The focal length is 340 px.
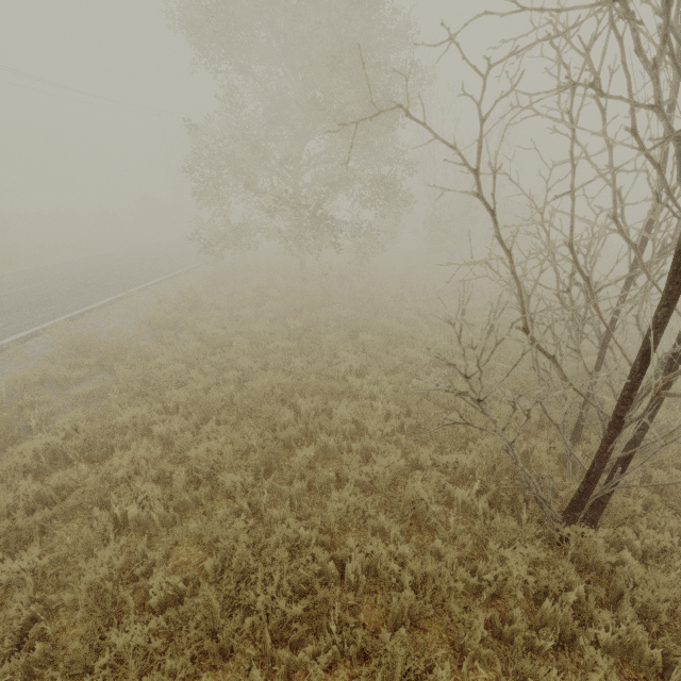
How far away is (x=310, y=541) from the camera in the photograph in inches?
164

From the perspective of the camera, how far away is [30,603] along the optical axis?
339 cm

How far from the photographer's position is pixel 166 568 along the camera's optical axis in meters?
3.72

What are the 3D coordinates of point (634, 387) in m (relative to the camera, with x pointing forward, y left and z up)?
(2.95, -2.55, -0.41)

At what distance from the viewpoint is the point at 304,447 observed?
5508 mm

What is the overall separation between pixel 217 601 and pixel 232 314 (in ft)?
30.6

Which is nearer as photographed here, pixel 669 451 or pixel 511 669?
pixel 511 669

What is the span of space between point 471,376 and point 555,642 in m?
2.66

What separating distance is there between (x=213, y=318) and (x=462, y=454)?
877 cm

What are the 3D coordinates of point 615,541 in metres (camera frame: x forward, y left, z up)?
(4.34, -3.51, -2.56)

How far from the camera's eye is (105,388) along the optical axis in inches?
290

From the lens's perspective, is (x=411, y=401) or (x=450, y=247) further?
(x=450, y=247)

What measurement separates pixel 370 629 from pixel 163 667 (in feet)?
6.36

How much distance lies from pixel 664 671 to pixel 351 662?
296 cm

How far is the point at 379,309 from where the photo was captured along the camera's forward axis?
1218 cm

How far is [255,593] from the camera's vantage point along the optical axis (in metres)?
3.44

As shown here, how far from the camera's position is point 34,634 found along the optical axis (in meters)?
3.15

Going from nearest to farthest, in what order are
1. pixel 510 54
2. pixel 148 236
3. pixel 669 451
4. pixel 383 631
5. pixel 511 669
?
pixel 510 54 < pixel 511 669 < pixel 383 631 < pixel 669 451 < pixel 148 236

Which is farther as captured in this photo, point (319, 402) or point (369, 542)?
point (319, 402)

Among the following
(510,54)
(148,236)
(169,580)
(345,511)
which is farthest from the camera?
(148,236)
